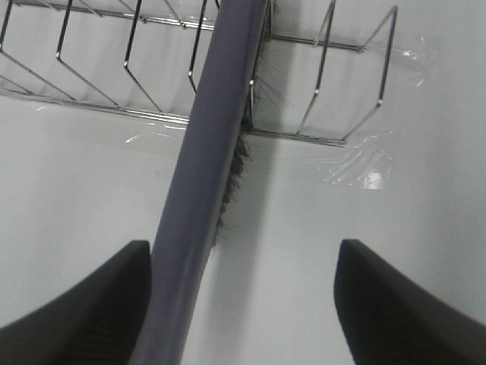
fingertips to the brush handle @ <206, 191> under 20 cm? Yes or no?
Yes

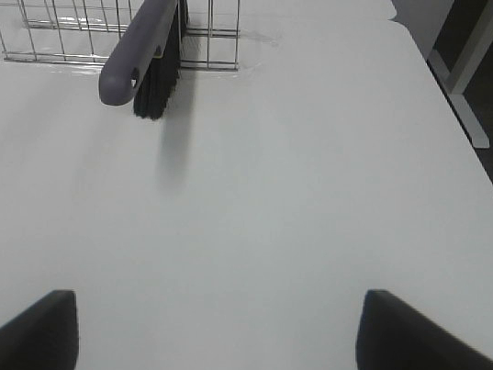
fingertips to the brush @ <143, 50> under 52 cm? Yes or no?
Yes

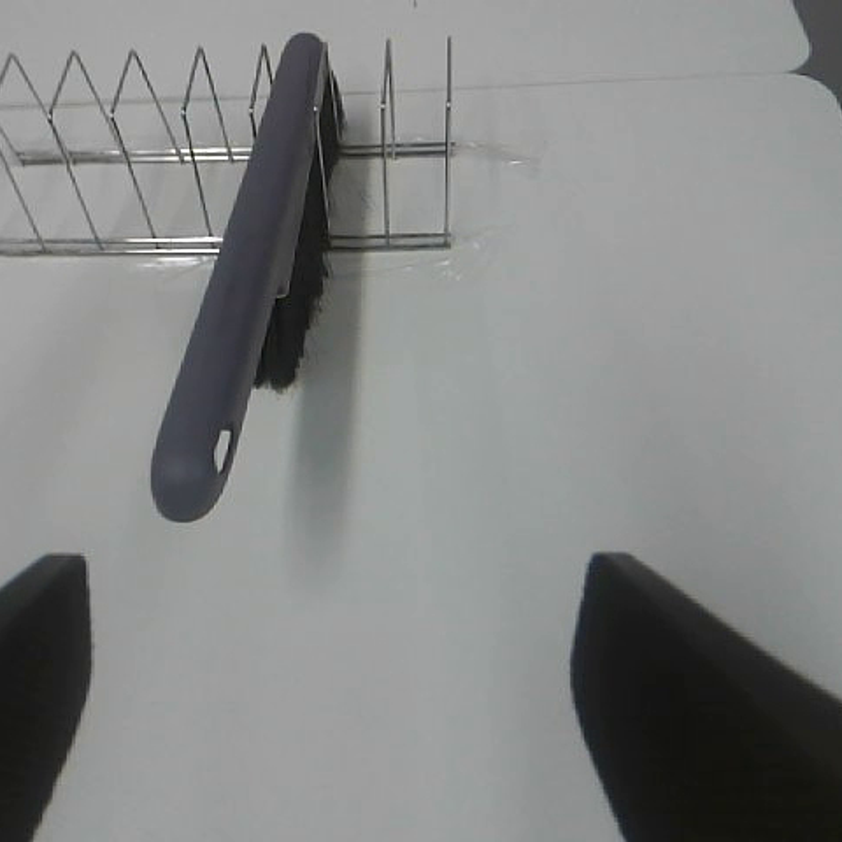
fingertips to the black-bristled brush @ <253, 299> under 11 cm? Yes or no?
No

